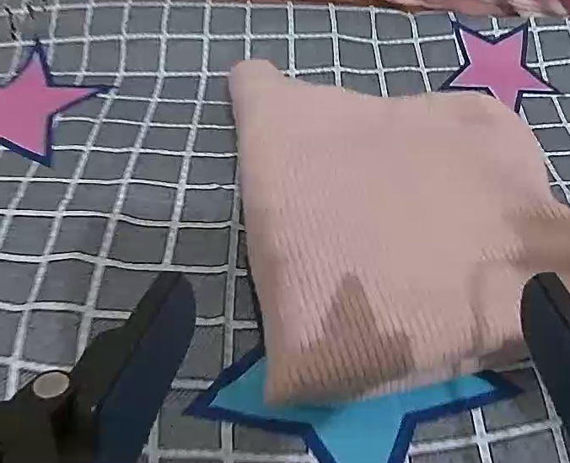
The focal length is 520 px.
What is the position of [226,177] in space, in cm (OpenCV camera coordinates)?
(-4.4, -3.9, 38.6)

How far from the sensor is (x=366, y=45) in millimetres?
485

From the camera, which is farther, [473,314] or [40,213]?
[40,213]

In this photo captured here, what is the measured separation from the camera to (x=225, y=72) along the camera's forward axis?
0.482m

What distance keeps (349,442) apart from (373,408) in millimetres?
23

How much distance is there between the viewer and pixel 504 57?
0.471 metres

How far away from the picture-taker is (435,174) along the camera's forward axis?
32.1 cm

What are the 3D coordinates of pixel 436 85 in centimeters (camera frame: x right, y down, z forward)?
(14.2, -13.6, 46.2)

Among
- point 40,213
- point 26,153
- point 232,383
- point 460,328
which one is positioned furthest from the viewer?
point 26,153

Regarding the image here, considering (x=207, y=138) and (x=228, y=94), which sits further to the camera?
(x=228, y=94)

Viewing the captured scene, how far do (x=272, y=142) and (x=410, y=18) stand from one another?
0.846 ft

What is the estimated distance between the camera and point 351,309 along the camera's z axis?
0.844ft

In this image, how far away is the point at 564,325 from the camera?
89mm

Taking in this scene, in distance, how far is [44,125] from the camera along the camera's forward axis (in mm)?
422

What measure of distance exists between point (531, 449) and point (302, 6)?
0.446 m

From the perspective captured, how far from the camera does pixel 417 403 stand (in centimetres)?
25.9

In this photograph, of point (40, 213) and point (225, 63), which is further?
point (225, 63)

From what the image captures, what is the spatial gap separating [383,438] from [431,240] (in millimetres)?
111

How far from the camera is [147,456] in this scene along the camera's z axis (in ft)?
0.814

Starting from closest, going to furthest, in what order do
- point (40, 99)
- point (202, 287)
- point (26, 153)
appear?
point (202, 287) → point (26, 153) → point (40, 99)

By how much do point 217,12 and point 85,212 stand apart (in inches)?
10.10

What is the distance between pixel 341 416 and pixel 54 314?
17.5 cm

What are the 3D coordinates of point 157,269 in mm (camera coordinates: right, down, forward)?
(-81, 25, 322)
